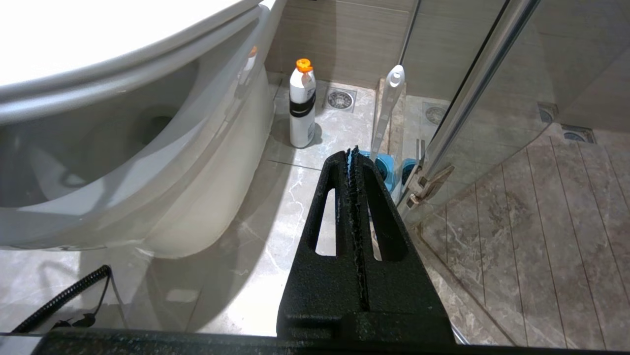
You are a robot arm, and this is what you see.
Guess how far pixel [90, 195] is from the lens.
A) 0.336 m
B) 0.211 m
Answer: A
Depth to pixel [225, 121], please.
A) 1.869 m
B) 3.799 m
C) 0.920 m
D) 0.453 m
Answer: D
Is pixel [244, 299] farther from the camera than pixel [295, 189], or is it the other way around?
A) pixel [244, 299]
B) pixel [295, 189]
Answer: B
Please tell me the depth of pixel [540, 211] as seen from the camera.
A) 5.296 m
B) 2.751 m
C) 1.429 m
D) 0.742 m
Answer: D
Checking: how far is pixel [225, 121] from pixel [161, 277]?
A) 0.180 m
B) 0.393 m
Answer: B
